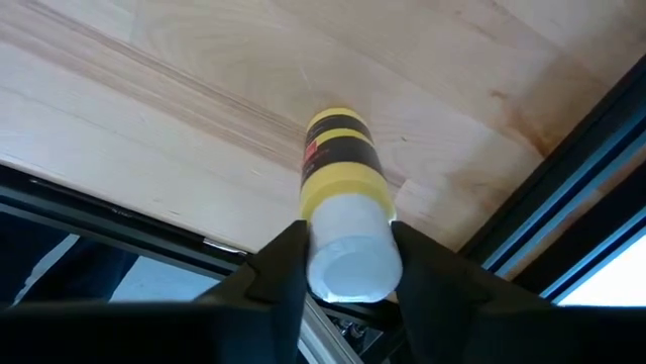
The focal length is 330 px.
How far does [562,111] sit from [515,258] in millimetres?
88

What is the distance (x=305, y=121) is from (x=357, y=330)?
6.75 inches

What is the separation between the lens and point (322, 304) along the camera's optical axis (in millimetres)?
234

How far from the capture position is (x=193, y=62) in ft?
0.504

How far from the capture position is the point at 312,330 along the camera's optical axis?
20.5 cm

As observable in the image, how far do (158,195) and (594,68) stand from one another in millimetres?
242

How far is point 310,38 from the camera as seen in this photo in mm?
151

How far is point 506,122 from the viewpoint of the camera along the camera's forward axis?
17.5 cm

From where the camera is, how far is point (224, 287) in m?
0.064

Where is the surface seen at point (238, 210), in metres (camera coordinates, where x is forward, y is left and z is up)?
(0.198, 0.050, -0.019)

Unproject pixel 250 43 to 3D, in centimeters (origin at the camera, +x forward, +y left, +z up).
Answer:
(15.1, 3.3, 6.2)

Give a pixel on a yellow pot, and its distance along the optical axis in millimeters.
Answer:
(341, 197), 100 millimeters

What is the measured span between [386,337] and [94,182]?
0.221 meters

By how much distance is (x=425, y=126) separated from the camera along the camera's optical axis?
0.175 metres

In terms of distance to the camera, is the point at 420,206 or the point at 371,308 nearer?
the point at 420,206

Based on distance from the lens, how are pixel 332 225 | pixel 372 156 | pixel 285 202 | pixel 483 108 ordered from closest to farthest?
pixel 332 225, pixel 372 156, pixel 483 108, pixel 285 202

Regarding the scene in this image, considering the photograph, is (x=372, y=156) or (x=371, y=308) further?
(x=371, y=308)

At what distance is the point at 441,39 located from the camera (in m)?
0.153
